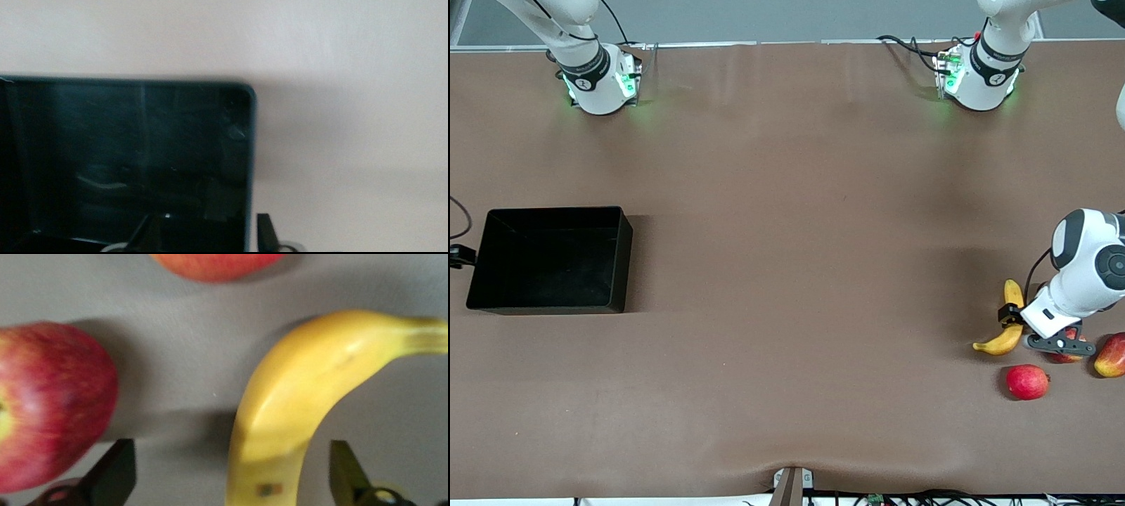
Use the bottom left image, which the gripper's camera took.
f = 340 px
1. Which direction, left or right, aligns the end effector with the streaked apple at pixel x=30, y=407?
From what I can see, left.
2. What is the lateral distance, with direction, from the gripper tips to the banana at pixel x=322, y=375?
Best guess: 40 millimeters right.
